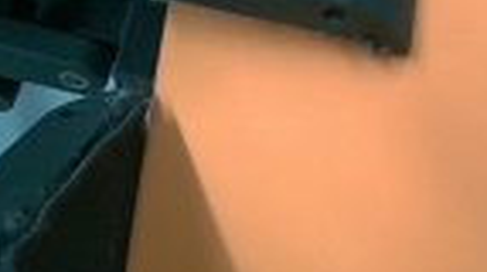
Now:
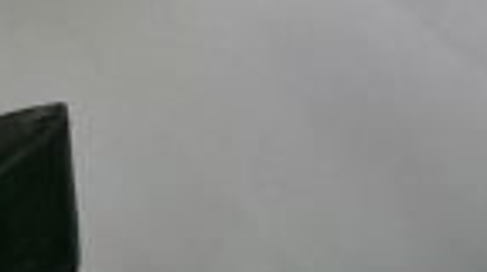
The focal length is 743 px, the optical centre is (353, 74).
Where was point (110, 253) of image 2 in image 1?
out of view
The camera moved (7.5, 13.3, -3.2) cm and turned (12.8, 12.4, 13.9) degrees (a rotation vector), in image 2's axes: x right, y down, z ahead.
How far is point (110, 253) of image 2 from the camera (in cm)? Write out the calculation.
Match in image 1: out of view, so can't triangulate
Depth ~ 13.2 cm
